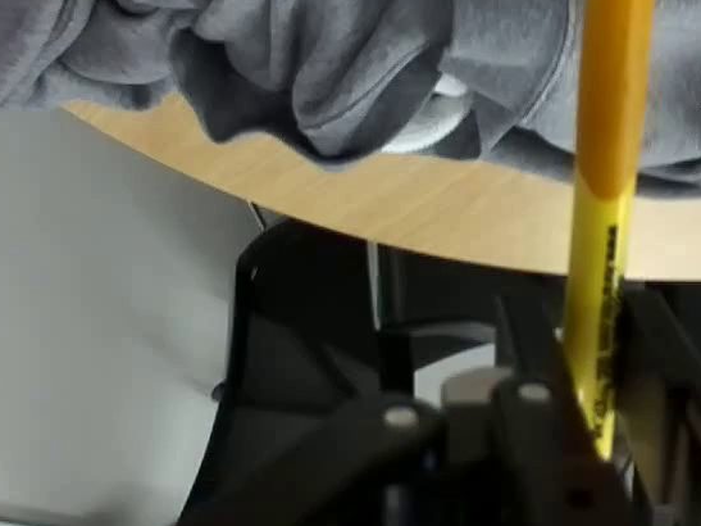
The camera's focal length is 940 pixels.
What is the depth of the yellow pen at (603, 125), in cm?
14.0
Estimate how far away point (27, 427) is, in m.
1.392
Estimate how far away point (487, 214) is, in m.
0.679
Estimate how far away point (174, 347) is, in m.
1.609
